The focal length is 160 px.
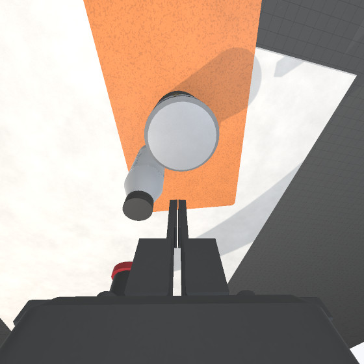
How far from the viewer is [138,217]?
17.1cm

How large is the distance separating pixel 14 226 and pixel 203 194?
0.404 m

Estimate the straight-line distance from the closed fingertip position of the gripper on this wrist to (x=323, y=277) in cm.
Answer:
264.6

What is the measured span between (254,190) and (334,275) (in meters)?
2.446

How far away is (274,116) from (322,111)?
0.077 m

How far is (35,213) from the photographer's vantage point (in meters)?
0.334

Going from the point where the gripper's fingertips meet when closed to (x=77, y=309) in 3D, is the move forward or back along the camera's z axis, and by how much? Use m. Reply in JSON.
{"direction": "back", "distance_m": 0.071}

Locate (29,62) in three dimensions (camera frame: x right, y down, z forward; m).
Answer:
(-0.193, -0.152, 0.209)

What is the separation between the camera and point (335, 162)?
1108mm

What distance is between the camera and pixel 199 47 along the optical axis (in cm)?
21.0

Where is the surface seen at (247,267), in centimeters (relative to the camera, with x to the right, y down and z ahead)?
(68.3, 88.5, 170.4)

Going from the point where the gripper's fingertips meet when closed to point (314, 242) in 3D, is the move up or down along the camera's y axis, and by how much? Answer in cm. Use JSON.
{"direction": "down", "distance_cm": 55.4}

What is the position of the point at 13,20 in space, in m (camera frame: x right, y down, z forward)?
(-0.194, -0.185, 0.189)

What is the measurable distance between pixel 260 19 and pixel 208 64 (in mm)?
801

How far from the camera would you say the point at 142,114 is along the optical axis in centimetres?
24.7

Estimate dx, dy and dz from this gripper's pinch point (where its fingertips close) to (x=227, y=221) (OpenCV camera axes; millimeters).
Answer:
(105, 72, 271)

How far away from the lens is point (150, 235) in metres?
0.385

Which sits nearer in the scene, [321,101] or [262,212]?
[321,101]

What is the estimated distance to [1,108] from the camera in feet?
0.767

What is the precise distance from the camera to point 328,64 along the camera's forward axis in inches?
32.07

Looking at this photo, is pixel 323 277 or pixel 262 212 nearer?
pixel 262 212

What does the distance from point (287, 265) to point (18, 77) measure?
2.229 metres

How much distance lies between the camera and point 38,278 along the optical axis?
45.0 cm

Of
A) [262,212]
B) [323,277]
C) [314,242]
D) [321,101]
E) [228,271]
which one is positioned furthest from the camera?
[323,277]

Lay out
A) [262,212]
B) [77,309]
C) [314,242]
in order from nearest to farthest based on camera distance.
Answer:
[77,309], [262,212], [314,242]

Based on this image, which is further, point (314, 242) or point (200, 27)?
point (314, 242)

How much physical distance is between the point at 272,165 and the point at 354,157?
4.145 feet
